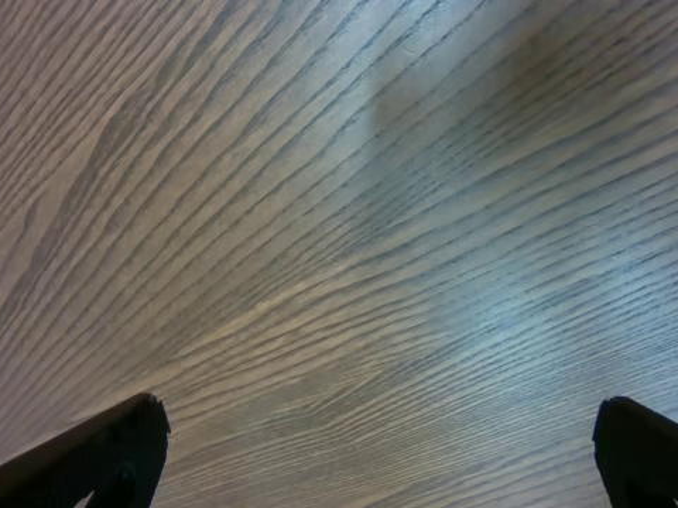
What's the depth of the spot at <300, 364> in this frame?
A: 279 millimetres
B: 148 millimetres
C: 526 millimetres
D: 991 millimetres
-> A: 279 millimetres
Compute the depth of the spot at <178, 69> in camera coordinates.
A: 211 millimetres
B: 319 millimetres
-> A: 211 millimetres
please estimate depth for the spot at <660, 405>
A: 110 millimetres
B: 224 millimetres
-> B: 224 millimetres
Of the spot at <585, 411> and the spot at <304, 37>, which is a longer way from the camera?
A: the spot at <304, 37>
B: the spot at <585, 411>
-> B: the spot at <585, 411>
